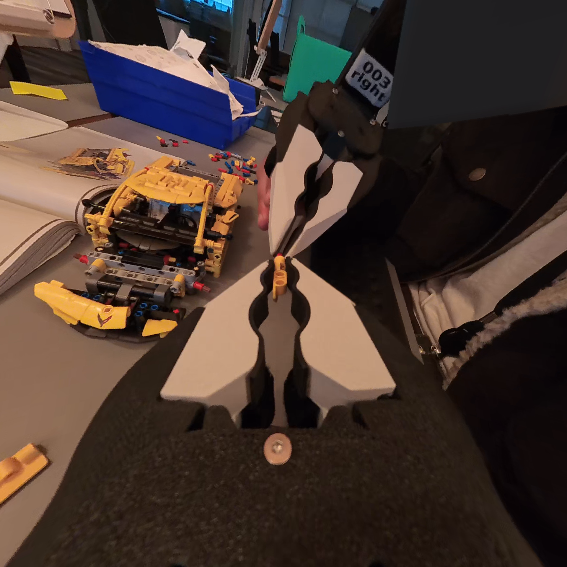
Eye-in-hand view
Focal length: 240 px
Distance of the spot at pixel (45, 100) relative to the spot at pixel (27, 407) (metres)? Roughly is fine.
~0.61 metres
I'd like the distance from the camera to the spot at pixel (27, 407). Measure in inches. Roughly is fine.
~6 inches
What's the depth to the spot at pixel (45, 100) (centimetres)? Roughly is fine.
~45 centimetres
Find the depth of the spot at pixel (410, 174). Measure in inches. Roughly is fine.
~13 inches
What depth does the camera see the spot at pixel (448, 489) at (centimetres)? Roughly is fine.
~4 centimetres
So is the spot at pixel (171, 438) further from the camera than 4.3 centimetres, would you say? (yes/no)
yes
